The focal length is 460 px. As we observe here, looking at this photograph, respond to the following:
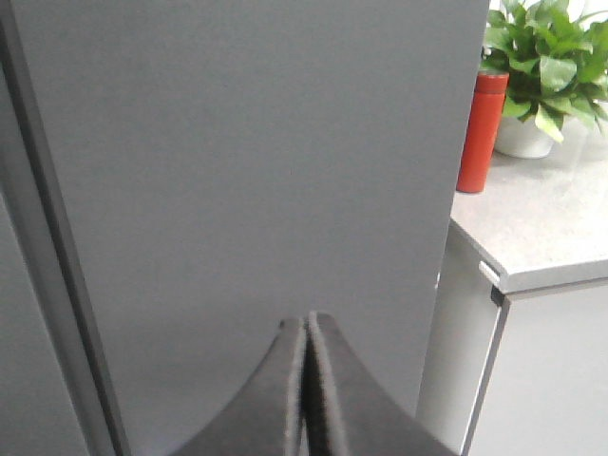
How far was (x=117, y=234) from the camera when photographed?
489 millimetres

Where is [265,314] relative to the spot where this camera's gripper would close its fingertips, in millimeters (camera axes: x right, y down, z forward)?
(-53, 88, 459)

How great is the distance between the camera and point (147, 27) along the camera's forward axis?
1.334 feet

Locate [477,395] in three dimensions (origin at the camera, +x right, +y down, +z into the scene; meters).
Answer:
(0.313, 0.328, 0.866)

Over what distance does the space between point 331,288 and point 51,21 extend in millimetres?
400

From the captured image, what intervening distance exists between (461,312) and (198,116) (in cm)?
62.4

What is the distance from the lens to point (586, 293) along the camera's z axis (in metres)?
0.785

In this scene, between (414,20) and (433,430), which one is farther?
(433,430)

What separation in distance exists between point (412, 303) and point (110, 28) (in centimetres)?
48.0

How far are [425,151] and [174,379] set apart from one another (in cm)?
41.5

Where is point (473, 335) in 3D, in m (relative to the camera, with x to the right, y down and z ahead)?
(0.298, 0.211, 0.840)

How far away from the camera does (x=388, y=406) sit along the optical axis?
75mm

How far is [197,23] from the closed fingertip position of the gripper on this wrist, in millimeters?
371

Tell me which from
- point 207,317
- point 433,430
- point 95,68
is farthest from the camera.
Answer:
point 433,430

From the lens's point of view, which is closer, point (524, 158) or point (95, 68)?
point (95, 68)

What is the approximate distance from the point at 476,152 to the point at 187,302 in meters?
0.618

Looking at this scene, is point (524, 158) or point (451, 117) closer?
point (451, 117)

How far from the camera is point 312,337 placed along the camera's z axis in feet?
0.327

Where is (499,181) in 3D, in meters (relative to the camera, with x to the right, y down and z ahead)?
(0.406, -0.077, 0.991)

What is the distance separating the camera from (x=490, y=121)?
856mm

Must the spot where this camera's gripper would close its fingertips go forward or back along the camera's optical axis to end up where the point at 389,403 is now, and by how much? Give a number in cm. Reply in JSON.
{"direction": "back", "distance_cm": 4.1}

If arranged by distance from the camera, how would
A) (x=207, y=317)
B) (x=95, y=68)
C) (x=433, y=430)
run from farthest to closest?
(x=433, y=430) → (x=207, y=317) → (x=95, y=68)

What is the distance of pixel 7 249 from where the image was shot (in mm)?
449

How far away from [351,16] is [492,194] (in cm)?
61.3

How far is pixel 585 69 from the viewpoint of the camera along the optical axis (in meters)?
0.921

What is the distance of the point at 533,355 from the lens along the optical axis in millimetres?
835

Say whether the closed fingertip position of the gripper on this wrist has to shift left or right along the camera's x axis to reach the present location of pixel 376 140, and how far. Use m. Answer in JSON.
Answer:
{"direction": "right", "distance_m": 0.074}
